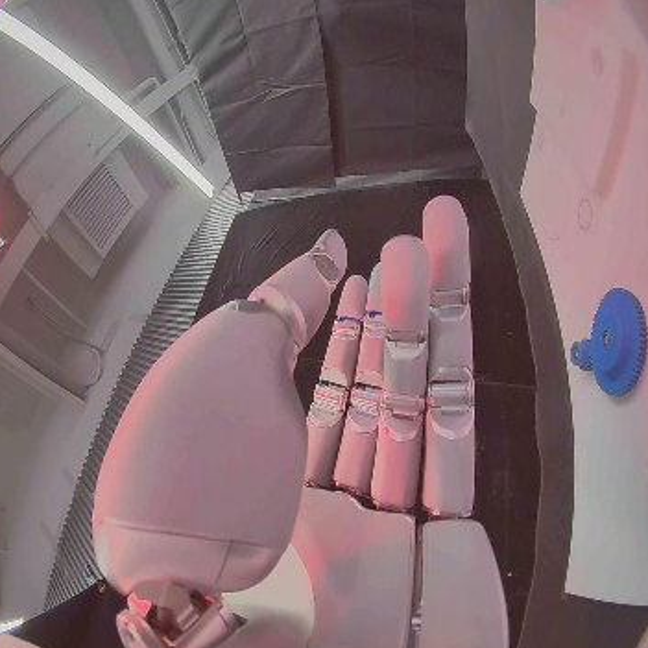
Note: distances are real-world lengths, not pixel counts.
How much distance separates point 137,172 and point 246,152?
3.596ft

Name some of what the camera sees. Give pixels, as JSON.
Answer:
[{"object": "blue gear", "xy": [619, 338]}]

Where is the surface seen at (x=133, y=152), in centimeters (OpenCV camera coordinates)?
(-147.3, -115.5, 146.2)

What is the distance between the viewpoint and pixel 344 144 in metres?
1.151

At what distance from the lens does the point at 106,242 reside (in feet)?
4.313

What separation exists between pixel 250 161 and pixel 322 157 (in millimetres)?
433

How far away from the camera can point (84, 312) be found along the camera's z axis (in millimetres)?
1157

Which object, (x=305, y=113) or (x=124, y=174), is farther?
(x=124, y=174)

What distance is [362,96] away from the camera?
0.975 metres

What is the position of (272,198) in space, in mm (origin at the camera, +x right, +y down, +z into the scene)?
(-296, -610, 1419)

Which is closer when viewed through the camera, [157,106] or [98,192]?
[98,192]

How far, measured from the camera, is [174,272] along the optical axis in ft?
4.476

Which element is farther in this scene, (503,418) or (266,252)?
(266,252)

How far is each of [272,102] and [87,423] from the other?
5.780 feet

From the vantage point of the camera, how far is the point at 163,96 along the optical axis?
1.726 metres

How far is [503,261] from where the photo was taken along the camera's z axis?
2.781ft

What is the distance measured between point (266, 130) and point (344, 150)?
415 mm

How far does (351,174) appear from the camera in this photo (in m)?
1.251
